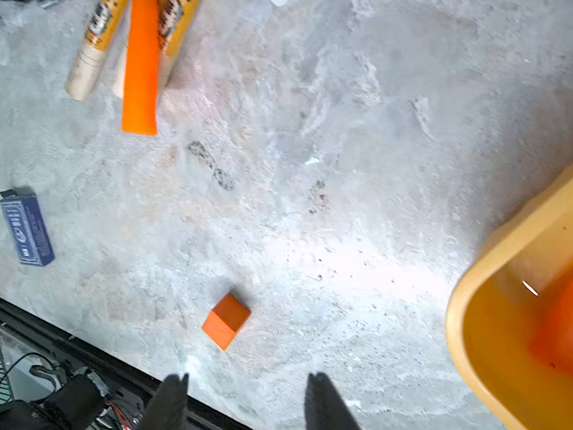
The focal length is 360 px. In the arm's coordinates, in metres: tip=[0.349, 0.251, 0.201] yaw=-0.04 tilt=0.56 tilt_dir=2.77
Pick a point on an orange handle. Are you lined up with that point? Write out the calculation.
Orange handle: at (144, 48)
Spot straight below the gripper: (383, 192)
Error right in the picture ≈ -0.176 m
Error up in the picture ≈ 0.090 m
Picture right, in the arm's axes = (cos(yaw), sin(yaw)) = (cos(-0.04), sin(-0.04)) = (0.999, -0.040)
Picture up, in the arm's axes = (-sin(yaw), cos(yaw)) = (0.040, 0.999)
Move = error right × picture right + error up × picture up = -0.176 × (0.999, -0.040) + 0.090 × (0.040, 0.999) = (-0.172, 0.097) m
New position = tip + move = (0.349, 0.251) + (-0.172, 0.097) = (0.177, 0.348) m
Length of the move = √((-0.172)² + 0.097²) = 0.197 m
Lined up (within 0.02 m)? 0.197 ≥ 0.02, so no
